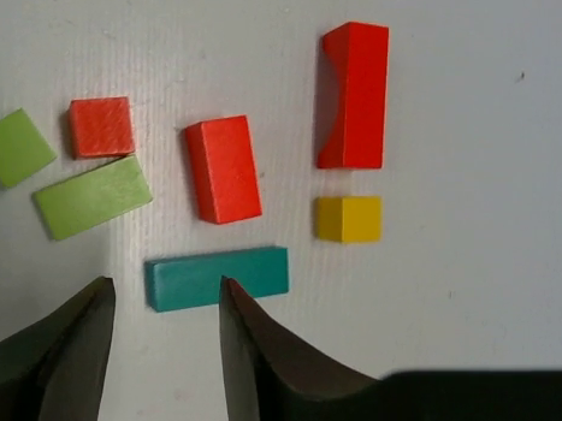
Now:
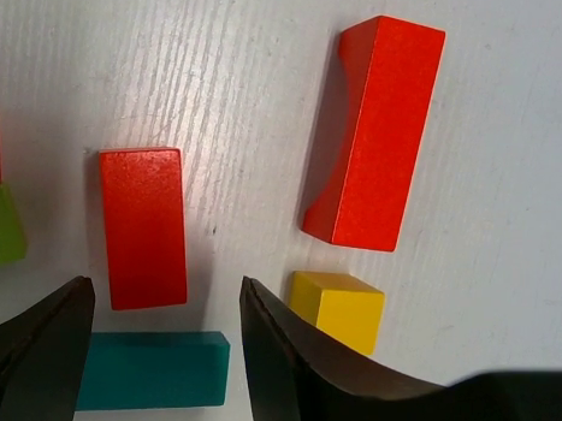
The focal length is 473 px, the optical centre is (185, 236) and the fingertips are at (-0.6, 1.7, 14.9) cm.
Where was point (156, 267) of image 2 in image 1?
[239, 193]
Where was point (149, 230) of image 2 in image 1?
[233, 170]
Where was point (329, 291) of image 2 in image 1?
[347, 199]
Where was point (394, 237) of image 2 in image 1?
[380, 160]
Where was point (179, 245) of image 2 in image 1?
[253, 178]
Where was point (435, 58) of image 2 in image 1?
[384, 45]
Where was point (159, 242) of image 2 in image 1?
[239, 177]
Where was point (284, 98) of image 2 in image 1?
[294, 82]
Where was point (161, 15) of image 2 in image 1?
[212, 37]
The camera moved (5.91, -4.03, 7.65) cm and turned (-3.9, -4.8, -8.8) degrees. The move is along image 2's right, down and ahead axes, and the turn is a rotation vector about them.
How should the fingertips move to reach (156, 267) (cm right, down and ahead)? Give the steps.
Same point in image 1: (239, 193)
Lens distortion: small
With the camera's turn undone = (239, 193) rotated by (3.9, 4.8, 8.8) degrees = (289, 172)
Parallax in x = 289 - 156 = 133 px
Pixels from centre = 289 - 185 = 104 px
Depth = (focal length * move right - pixels from centre * move ahead) / parallax = (473 * 5.91 - 104 * 7.65) / 133 = (2795.43 - 795.6) / 133 = 1999.83 / 133 = 15.0 cm
Right of the camera = (x - centre x) * depth / focal length = (156 - 185) * 15.0 / 473 = -0.9 cm
Down from the camera = (y - centre y) * depth / focal length = (267 - 236) * 15.0 / 473 = 1.0 cm
Offset = (right, down, depth) - fingertips = (-0.9, 1.0, 15.0) - (-0.6, 1.7, 14.9) = (-0.3, -0.7, 0.1) cm
Would the fingertips close on that exact spot? maybe
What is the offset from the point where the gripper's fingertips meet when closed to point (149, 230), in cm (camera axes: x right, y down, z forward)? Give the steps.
Same point in image 1: (233, 170)
Lens distortion: small
With the camera's turn undone = (233, 170) rotated by (3.9, 4.8, 8.8) degrees = (286, 147)
Parallax in x = 286 - 149 = 137 px
Pixels from centre = 286 - 185 = 101 px
Depth = (focal length * move right - pixels from centre * move ahead) / parallax = (473 * 5.91 - 101 * 7.65) / 137 = (2795.43 - 772.65) / 137 = 2022.78 / 137 = 14.8 cm
Right of the camera = (x - centre x) * depth / focal length = (149 - 185) * 14.8 / 473 = -1.1 cm
Down from the camera = (y - centre y) * depth / focal length = (230 - 236) * 14.8 / 473 = -0.2 cm
Offset = (right, down, depth) - fingertips = (-1.1, -0.2, 14.8) - (-0.6, 1.7, 14.9) = (-0.5, -1.9, -0.1) cm
Would the fingertips close on that exact spot? maybe
